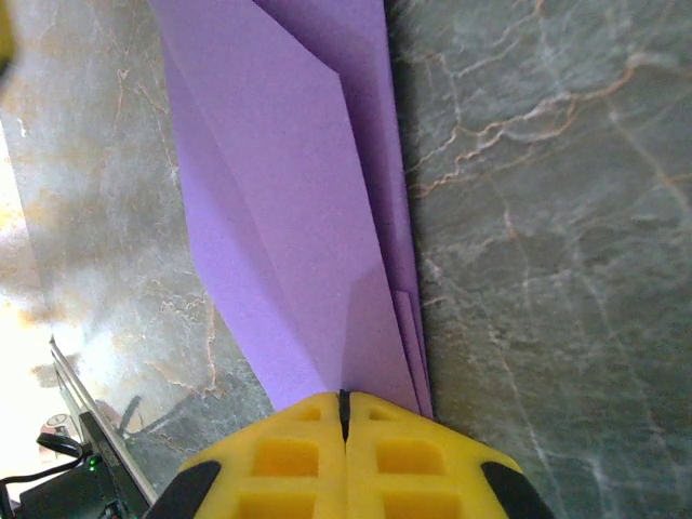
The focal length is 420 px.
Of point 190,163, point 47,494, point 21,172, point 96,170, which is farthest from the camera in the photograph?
point 21,172

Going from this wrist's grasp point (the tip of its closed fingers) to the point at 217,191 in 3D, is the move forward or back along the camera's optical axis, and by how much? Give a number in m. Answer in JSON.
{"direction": "forward", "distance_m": 0.021}

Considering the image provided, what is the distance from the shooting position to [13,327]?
550 millimetres

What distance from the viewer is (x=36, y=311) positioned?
562mm

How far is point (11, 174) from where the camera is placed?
511 mm

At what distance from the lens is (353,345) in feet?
0.272

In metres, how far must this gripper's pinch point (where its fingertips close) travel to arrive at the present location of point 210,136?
0.078

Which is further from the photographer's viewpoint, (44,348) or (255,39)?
(44,348)

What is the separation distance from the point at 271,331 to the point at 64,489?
0.353m

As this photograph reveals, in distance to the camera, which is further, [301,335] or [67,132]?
[67,132]

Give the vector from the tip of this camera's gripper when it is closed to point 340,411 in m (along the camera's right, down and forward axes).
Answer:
(-0.002, -0.005, -0.012)

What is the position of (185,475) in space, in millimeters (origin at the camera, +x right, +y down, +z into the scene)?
(-24, 32, 61)

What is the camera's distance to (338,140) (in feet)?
0.232

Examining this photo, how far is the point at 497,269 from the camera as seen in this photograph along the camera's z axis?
0.062 metres

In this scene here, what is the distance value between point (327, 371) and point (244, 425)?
0.067 meters

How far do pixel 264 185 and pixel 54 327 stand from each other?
1.759 ft

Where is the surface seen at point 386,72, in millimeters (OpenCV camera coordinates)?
(6, -29, 66)

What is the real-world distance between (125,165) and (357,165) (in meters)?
0.147

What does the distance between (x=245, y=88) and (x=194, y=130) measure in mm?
38

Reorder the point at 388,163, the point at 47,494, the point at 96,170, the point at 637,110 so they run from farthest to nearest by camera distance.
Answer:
the point at 47,494 → the point at 96,170 → the point at 388,163 → the point at 637,110

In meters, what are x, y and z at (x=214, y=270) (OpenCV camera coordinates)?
(-0.041, 0.004, 0.127)

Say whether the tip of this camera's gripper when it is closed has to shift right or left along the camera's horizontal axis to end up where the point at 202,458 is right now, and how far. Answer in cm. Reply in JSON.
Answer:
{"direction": "left", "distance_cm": 2.3}

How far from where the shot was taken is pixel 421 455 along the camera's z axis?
7.2 centimetres

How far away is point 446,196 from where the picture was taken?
0.217ft

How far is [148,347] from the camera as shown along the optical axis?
211mm

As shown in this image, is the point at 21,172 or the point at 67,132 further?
the point at 21,172

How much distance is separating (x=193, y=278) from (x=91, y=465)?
317 millimetres
